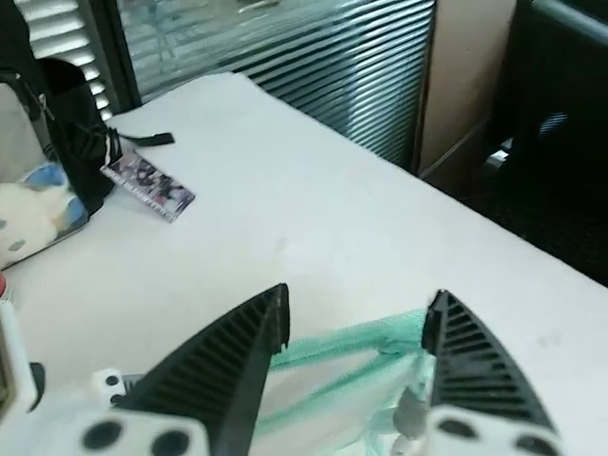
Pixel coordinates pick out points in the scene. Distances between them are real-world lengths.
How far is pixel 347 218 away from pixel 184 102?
13.73 inches

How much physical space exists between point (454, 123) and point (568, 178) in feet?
2.29

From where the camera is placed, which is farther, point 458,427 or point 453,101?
point 453,101

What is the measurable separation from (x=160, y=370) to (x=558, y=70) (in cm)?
57.2

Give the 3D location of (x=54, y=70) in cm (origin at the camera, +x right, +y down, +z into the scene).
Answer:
(-27.5, -16.7, 45.4)

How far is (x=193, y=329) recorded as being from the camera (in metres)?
0.40

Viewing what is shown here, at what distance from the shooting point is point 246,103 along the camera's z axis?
26.31 inches

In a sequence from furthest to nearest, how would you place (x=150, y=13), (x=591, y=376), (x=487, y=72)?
(x=487, y=72), (x=150, y=13), (x=591, y=376)

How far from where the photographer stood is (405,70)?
114.0 centimetres

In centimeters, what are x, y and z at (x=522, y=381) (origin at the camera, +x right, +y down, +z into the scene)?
(4.3, 3.2, 9.0)

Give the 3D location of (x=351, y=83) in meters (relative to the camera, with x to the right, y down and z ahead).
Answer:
(0.091, -0.347, 1.025)

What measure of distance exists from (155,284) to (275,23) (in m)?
0.58

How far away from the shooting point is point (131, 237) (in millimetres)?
473

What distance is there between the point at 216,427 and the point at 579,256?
0.72m

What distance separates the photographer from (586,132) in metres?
0.55

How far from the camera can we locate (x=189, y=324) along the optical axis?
15.72 inches

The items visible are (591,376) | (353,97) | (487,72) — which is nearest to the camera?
(591,376)

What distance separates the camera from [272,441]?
0.33 metres

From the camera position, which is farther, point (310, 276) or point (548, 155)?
point (548, 155)

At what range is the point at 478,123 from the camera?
55.88 inches

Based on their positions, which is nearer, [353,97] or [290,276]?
[290,276]

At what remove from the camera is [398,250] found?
46.6 centimetres

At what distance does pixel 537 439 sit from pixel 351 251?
389 mm
